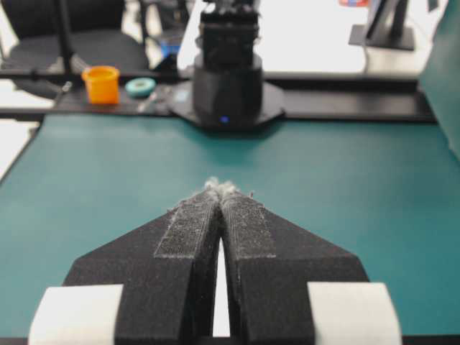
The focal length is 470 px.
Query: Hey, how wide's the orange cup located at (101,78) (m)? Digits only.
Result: 0.058
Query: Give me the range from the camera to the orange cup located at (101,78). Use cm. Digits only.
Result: 84.7
